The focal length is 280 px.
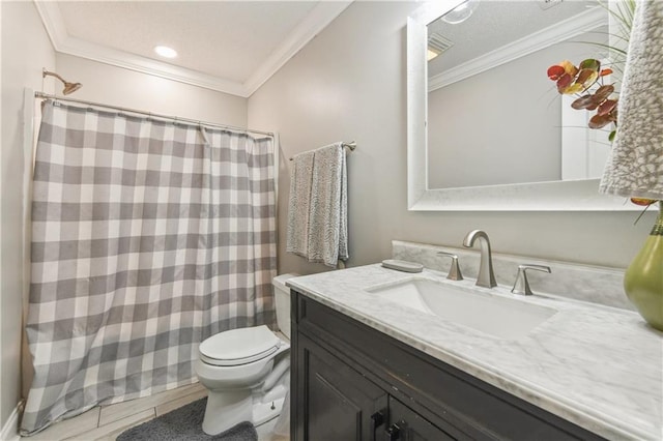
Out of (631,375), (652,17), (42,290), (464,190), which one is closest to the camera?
(631,375)

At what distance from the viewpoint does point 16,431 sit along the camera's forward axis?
1.35 meters

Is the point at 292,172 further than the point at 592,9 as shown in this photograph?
Yes

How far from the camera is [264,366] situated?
140 cm

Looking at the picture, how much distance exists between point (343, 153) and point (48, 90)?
195 centimetres

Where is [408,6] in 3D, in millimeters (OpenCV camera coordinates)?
(336, -933, 1239)

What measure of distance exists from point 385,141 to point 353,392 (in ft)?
3.44

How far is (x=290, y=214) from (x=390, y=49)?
1.07 metres

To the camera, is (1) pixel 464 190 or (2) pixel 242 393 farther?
(2) pixel 242 393

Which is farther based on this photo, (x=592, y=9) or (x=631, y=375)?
(x=592, y=9)

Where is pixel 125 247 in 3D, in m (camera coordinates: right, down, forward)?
(-1.21, 0.16, 1.68)

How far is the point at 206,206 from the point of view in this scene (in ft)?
6.15

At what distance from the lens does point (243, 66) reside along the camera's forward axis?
2406 mm

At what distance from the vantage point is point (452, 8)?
3.60 ft

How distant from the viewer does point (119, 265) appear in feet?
5.45

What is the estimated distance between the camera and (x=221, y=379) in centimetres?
130

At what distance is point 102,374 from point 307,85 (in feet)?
6.99

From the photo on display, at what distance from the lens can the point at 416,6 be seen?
47.4 inches

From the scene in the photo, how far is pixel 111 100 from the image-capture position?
7.22 feet

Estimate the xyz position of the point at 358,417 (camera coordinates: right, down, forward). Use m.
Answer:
(0.07, 0.49, 0.70)

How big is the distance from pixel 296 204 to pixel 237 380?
39.3 inches

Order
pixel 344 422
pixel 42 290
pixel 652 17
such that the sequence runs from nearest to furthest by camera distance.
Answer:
pixel 652 17 < pixel 344 422 < pixel 42 290

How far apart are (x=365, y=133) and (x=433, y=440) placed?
4.17 feet
